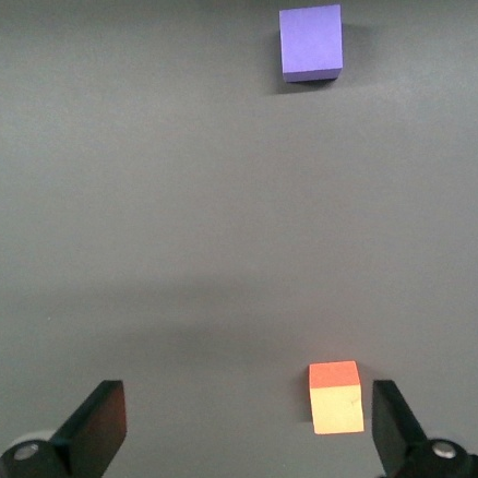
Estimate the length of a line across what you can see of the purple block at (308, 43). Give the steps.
Real size ≈ 6.0 cm
Edges: (282, 45), (341, 41)
Size in the image = √((341 - 282)² + (45 - 41)²) = 59 px
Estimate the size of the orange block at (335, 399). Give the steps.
Real size ≈ 8.3 cm
Edges: (333, 363), (338, 432)
Size in the image = √((338 - 333)² + (432 - 363)²) = 69 px
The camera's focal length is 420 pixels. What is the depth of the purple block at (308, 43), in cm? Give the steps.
Distance = focal length × real size / size in the image = 420 × 6.0 / 59 = 42.7 cm
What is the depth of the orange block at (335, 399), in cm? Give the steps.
Distance = focal length × real size / size in the image = 420 × 8.3 / 69 = 50.5 cm
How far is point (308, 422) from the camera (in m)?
0.579
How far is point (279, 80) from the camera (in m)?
0.489
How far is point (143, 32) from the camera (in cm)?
49.1
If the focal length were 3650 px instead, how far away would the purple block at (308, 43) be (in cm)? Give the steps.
Distance = focal length × real size / size in the image = 3650 × 6.0 / 59 = 371.2 cm
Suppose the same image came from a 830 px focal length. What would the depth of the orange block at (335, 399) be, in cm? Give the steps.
Distance = focal length × real size / size in the image = 830 × 8.3 / 69 = 99.8 cm
